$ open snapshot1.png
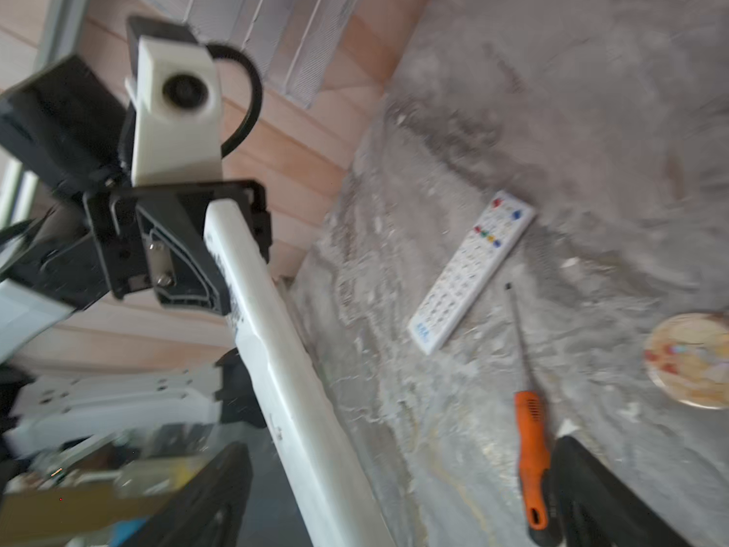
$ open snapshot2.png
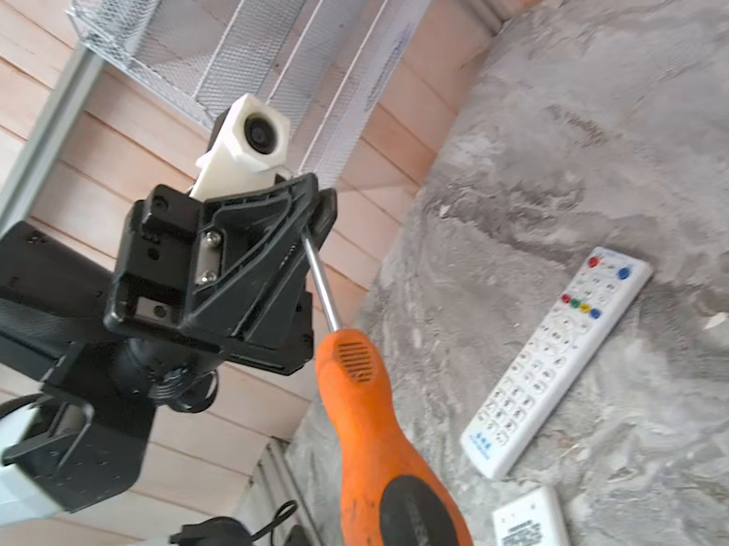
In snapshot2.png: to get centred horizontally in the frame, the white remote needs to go left.
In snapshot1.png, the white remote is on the right.
